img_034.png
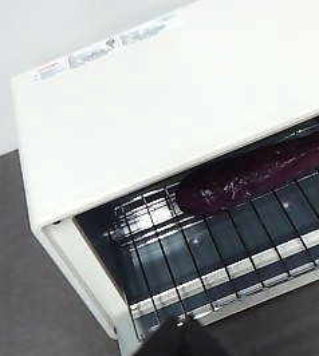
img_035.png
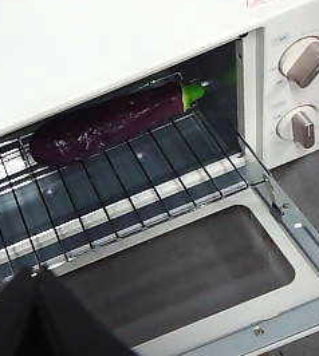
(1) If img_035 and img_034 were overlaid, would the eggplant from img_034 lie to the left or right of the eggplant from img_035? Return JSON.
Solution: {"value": "right"}
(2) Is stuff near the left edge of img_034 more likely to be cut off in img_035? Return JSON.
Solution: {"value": "yes"}
